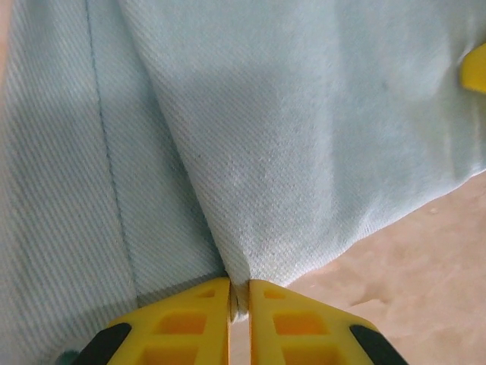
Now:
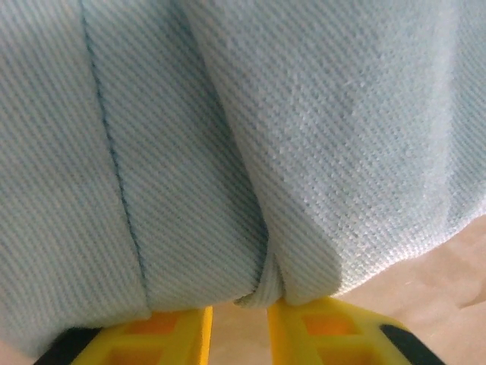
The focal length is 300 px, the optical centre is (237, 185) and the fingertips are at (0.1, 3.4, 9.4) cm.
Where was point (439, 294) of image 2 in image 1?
[335, 295]
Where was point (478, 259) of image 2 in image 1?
[361, 270]
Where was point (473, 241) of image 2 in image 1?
[357, 257]
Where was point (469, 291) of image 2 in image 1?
[357, 293]
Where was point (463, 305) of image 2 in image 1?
[353, 303]
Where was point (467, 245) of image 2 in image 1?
[353, 260]
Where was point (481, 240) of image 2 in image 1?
[363, 256]
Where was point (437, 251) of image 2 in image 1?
[331, 264]
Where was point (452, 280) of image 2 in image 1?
[344, 285]
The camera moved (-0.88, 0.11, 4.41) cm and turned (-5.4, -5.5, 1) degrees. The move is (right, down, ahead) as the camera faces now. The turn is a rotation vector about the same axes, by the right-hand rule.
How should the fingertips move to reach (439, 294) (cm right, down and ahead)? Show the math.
Same point in image 1: (335, 295)
Lens distortion: small
With the camera's turn undone = (335, 295) rotated by (5.4, 5.5, -1) degrees = (366, 265)
Parallax in x = 366 - 439 = -73 px
Pixels from centre = 366 - 237 = 129 px
Depth = (focal length * move right - pixels from centre * move ahead) / parallax = (300 * (-0.88) - 129 * 4.41) / (-73) = (-264 - 568.89) / (-73) = -832.89 / (-73) = 11.4 cm
Right of the camera = (x - centre x) * depth / focal length = (439 - 237) * 11.4 / 300 = 7.7 cm
Down from the camera = (y - centre y) * depth / focal length = (294 - 185) * 11.4 / 300 = 4.1 cm
From the fingertips = (right, down, depth) - fingertips = (7.7, 4.1, 11.4) - (0.1, 3.4, 9.4) = (7.6, 0.7, 2.0) cm
If I closed now, would that point be between the fingertips? no
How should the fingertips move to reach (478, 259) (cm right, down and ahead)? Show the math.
Same point in image 1: (361, 270)
Lens distortion: small
With the camera's turn undone = (361, 270) rotated by (5.4, 5.5, -1) degrees = (394, 241)
Parallax in x = 394 - 478 = -84 px
Pixels from centre = 394 - 237 = 157 px
Depth = (focal length * move right - pixels from centre * move ahead) / parallax = (300 * (-0.88) - 157 * 4.41) / (-84) = (-264 - 692.37) / (-84) = -956.37 / (-84) = 11.4 cm
Right of the camera ~ 9.3 cm
Down from the camera ~ 2.9 cm
From the fingertips = (right, down, depth) - fingertips = (9.3, 2.9, 11.4) - (0.1, 3.4, 9.4) = (9.2, -0.5, 2.0) cm
If I closed now, would that point be between the fingertips? no
